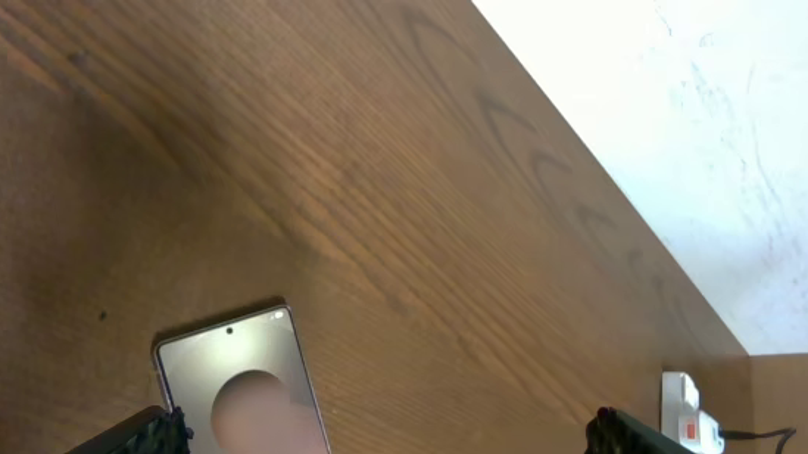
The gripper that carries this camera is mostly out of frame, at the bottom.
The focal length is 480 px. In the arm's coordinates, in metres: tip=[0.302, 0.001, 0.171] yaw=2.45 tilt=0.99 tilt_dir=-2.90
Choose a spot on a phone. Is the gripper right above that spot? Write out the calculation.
Phone: at (231, 367)
Where the gripper would land: (127, 413)
Error right in the picture ≈ 0.044 m
Error up in the picture ≈ 0.024 m
Picture right, in the arm's axes = (cos(yaw), sin(yaw)) = (cos(2.45), sin(2.45)) = (-0.770, 0.638)
Picture up, in the arm's axes = (-sin(yaw), cos(yaw)) = (-0.638, -0.770)
Move = error right × picture right + error up × picture up = 0.044 × (-0.770, 0.638) + 0.024 × (-0.638, -0.770) = (-0.049, 0.010) m
Target = tip + move = (0.302, 0.001) + (-0.049, 0.010) = (0.253, 0.011) m
Length of the move = √((-0.049)² + 0.010²) = 0.050 m
Lined up (within 0.02 m)? 0.050 ≥ 0.02, so no
